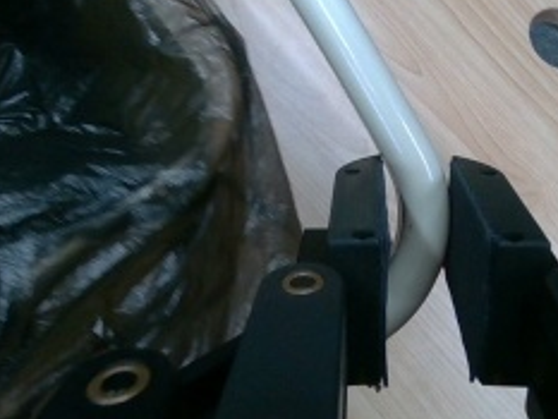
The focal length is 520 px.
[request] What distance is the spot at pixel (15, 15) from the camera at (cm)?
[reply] 21.2 cm
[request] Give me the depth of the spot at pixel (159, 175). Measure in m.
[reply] 0.154 m
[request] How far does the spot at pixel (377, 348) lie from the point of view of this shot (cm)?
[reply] 7.9 cm
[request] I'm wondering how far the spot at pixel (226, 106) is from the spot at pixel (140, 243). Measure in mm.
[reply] 46 mm
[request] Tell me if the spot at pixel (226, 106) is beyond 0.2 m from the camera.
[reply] no
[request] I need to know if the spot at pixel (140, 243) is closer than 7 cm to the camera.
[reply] no
